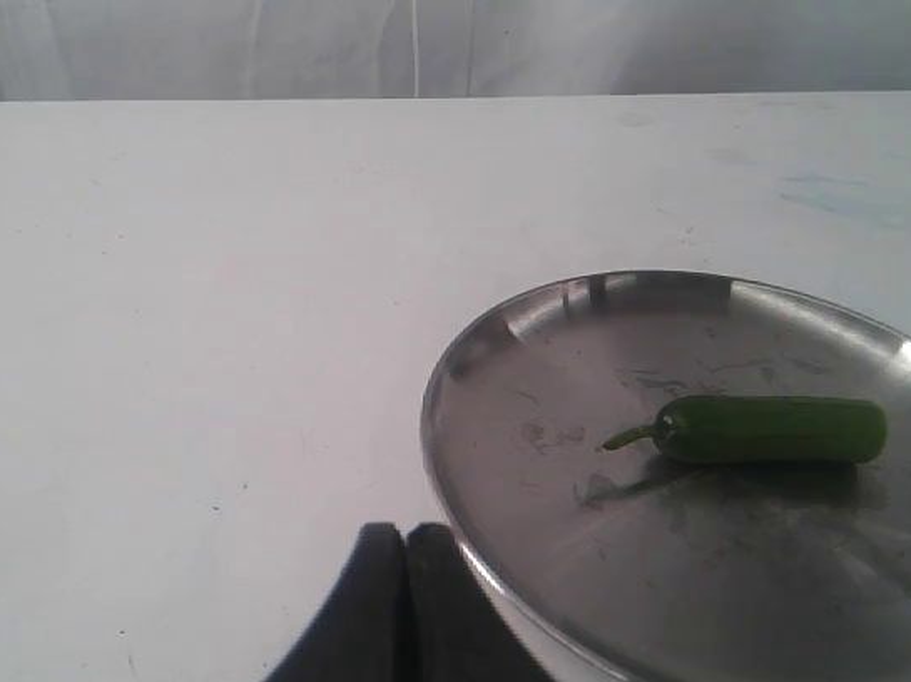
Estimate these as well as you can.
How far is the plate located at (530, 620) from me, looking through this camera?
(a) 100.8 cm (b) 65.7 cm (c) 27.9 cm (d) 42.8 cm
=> (c) 27.9 cm
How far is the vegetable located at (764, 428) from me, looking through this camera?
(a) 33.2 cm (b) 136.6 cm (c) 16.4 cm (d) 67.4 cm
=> (a) 33.2 cm
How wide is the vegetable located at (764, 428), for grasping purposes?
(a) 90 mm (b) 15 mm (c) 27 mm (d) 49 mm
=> (c) 27 mm
